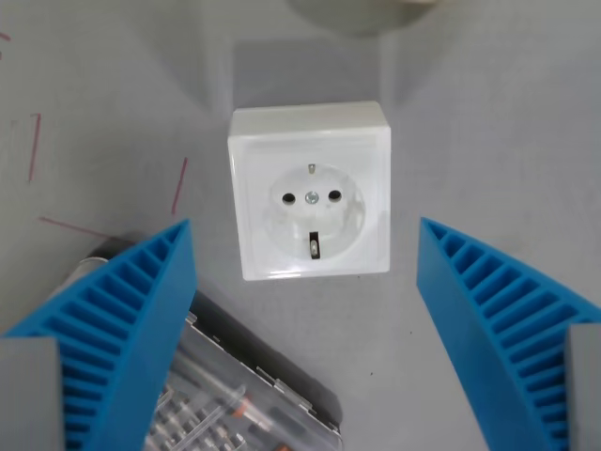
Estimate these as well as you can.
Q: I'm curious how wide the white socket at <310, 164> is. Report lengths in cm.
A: About 6.0cm.
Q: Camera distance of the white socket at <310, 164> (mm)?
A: About 213mm.
